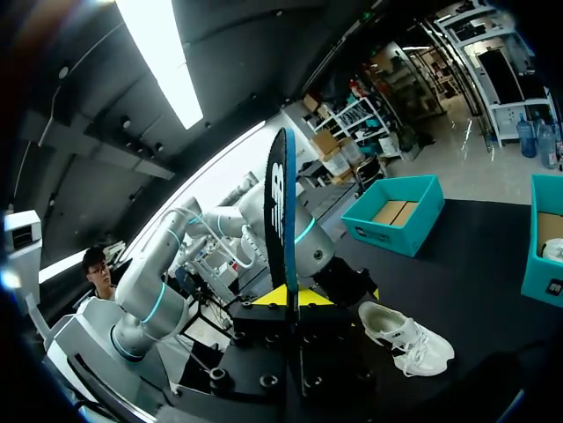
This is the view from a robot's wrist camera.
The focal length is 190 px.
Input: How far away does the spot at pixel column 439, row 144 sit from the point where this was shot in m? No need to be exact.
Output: 2.4 meters.
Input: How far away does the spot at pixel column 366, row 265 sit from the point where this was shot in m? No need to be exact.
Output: 0.7 meters.
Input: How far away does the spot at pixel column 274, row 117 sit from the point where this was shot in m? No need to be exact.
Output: 4.7 meters.
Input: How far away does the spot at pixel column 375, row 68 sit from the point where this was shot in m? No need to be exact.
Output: 2.3 meters.
